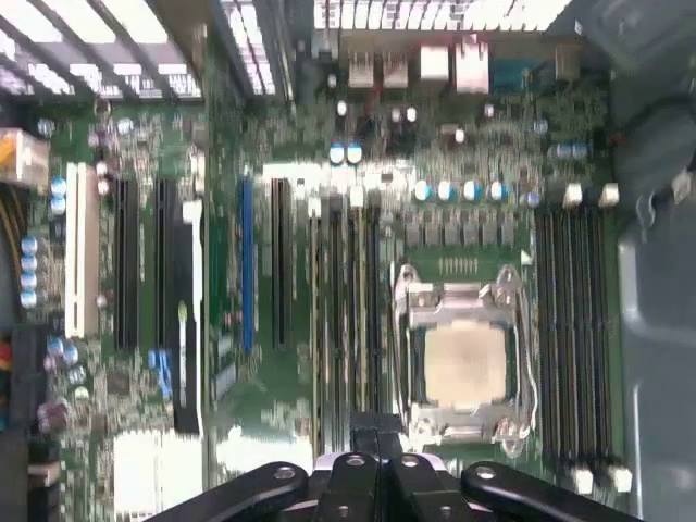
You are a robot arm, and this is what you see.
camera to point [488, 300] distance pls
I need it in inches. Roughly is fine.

9 inches

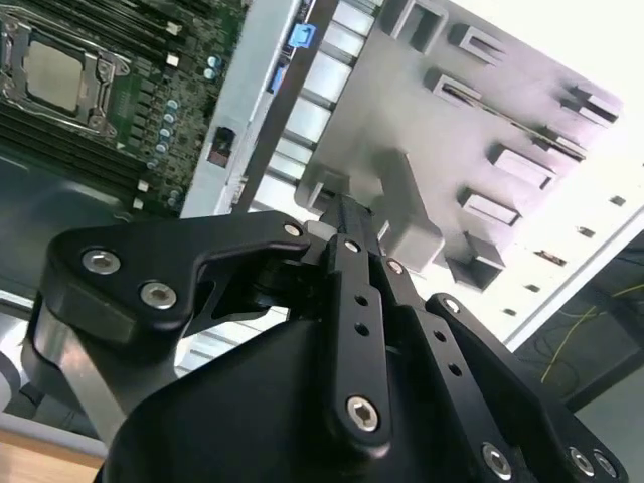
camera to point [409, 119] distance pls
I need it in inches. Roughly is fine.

13 inches

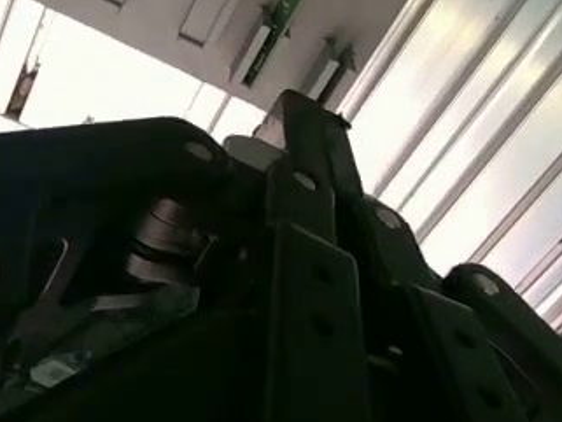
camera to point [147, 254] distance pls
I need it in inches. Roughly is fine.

4 inches

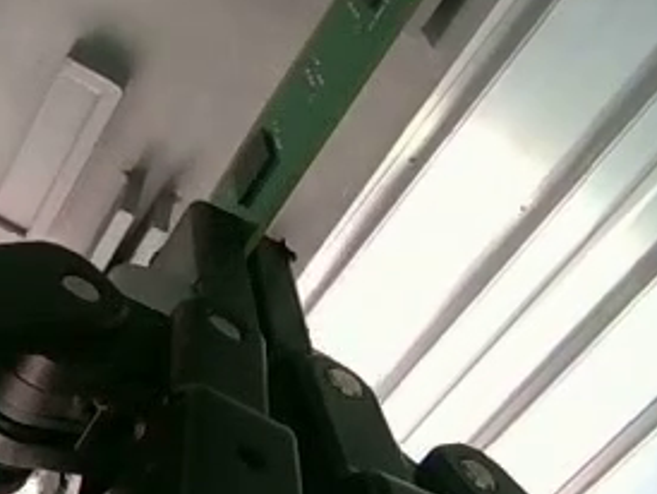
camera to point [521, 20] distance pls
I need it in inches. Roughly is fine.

11 inches

